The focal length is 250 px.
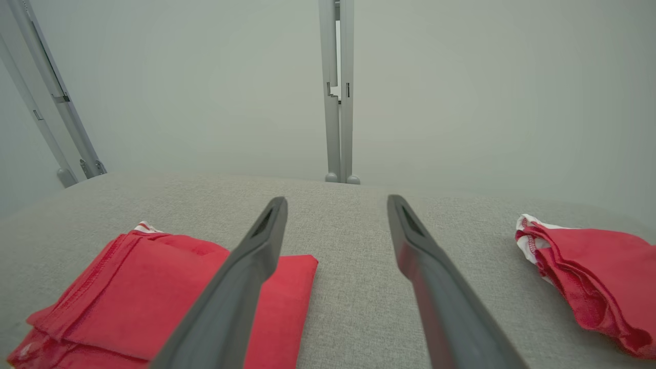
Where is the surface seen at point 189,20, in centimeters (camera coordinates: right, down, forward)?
(-38.4, -45.2, 68.1)

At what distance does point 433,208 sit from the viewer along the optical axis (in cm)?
37.8

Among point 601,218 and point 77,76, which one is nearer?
point 601,218

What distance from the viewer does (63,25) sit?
2.553 ft

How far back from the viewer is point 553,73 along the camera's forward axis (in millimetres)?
533

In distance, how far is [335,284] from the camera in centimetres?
25.5

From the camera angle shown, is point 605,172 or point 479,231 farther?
point 605,172

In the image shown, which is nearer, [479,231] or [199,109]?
[479,231]

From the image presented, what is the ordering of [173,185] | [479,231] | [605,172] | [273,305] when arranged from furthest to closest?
[605,172] > [173,185] > [479,231] > [273,305]

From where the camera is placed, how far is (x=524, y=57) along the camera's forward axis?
0.54 meters

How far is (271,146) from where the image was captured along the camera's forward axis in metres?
0.80

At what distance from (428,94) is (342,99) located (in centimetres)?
21.6

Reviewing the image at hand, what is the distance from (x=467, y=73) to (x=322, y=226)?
1.686ft

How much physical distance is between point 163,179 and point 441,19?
26.94 inches

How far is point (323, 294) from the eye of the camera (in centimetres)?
24.5

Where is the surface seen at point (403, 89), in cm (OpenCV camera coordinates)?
(18.8, -23.4, 62.7)

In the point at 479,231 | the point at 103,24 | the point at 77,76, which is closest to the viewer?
the point at 479,231

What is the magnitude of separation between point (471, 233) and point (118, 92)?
112.1cm

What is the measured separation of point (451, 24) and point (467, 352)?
0.67 metres

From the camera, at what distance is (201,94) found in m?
0.78

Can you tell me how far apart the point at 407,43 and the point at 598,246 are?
52.4 cm

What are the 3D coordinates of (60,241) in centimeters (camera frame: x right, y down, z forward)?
(-37.6, 8.2, 33.6)

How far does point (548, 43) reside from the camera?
51.3 cm
